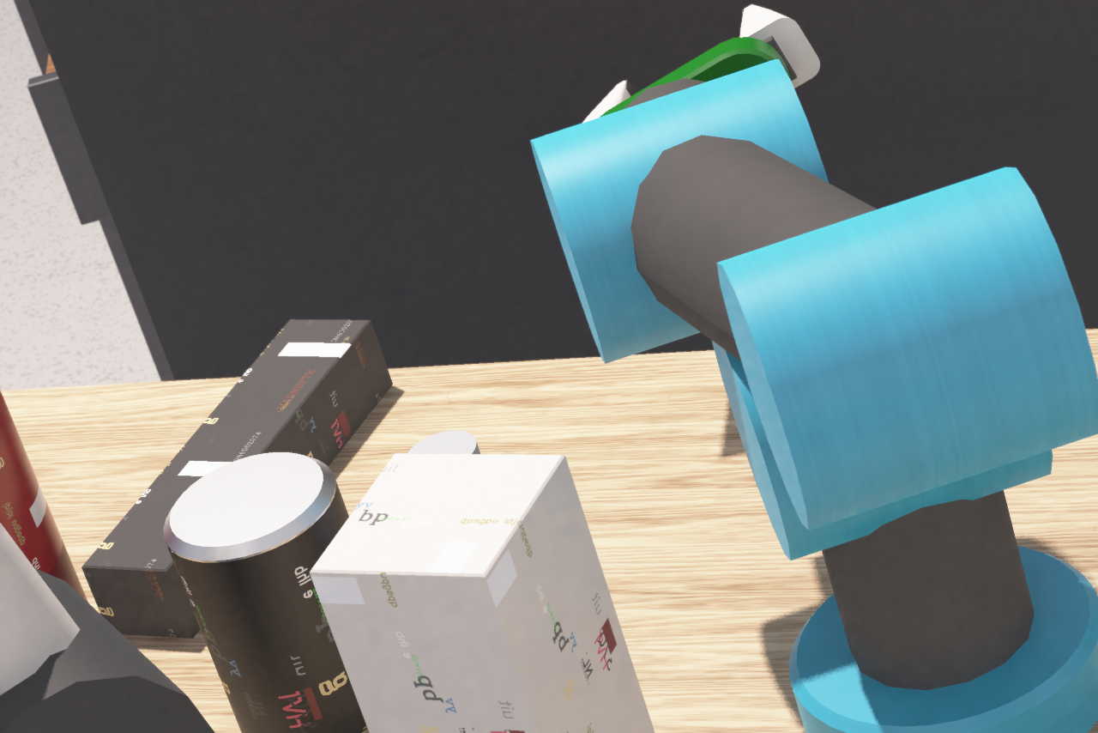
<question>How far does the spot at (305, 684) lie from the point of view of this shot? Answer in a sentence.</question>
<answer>Looking through the camera, the spot at (305, 684) is about 146 centimeters away.</answer>
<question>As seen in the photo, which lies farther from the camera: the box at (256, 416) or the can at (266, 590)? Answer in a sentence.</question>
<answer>Between the box at (256, 416) and the can at (266, 590), the one lying at greater depth is the box.</answer>
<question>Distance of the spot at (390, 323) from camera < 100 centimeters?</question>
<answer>no</answer>
